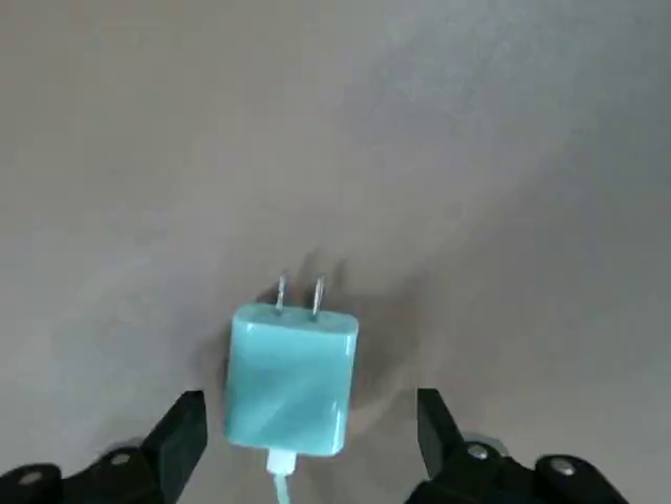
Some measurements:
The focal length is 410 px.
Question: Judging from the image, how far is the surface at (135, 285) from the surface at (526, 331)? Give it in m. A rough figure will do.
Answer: About 0.15 m, straight-line.

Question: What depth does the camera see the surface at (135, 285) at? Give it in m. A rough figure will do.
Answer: About 0.16 m.

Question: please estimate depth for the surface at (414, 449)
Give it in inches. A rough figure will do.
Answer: 6 in from the camera.

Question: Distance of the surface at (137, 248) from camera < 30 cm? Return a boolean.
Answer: True

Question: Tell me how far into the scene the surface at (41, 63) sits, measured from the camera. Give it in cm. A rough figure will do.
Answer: Estimated at 15 cm.

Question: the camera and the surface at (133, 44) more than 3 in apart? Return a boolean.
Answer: True

